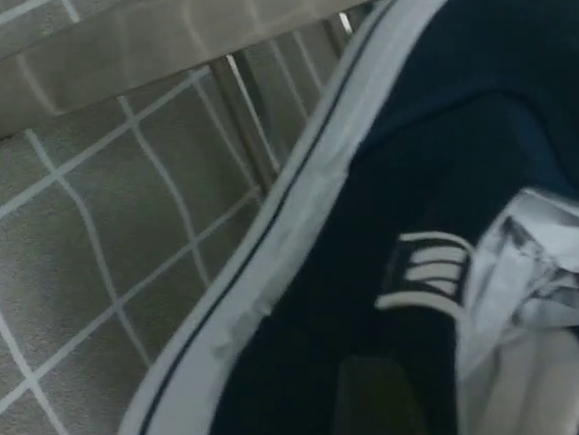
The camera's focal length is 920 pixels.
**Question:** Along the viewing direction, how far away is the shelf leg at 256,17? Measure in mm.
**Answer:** 188

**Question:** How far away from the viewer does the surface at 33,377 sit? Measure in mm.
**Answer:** 258

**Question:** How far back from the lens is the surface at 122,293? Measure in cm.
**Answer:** 28.8

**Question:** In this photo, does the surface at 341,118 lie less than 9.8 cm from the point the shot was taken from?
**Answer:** no

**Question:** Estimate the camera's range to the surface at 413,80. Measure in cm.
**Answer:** 24.2

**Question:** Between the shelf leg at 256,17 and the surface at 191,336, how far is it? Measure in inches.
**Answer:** 2.7

